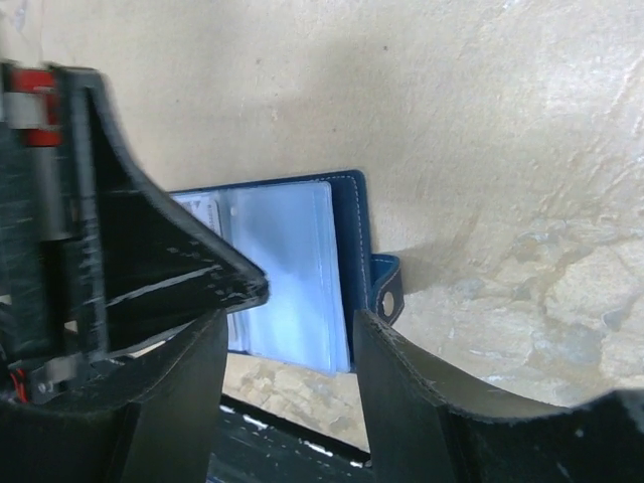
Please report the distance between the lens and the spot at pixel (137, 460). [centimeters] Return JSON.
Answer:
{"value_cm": 6.1}
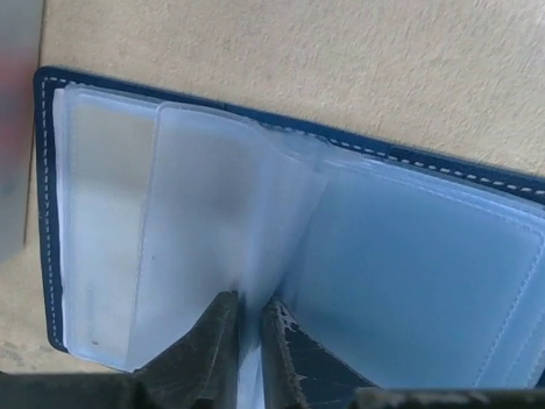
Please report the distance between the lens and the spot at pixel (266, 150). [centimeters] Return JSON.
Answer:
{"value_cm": 13.4}
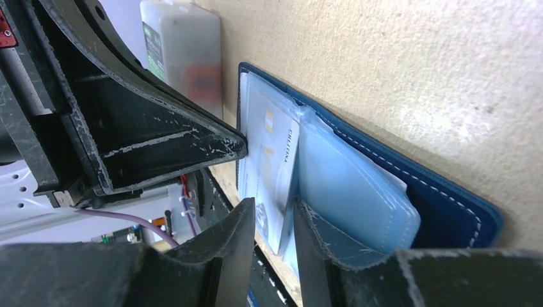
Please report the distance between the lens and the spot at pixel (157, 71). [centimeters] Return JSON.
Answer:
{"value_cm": 22.5}
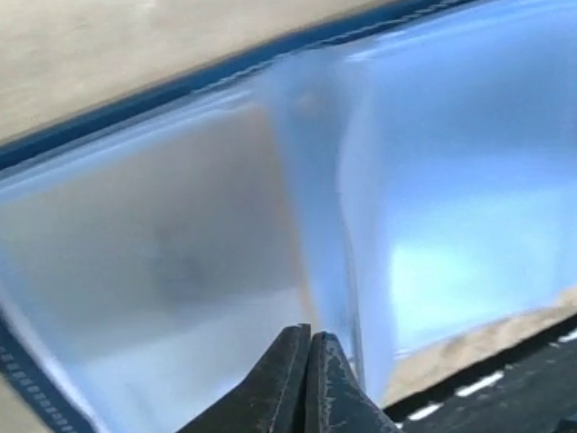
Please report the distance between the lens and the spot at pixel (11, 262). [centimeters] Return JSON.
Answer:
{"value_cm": 13.4}
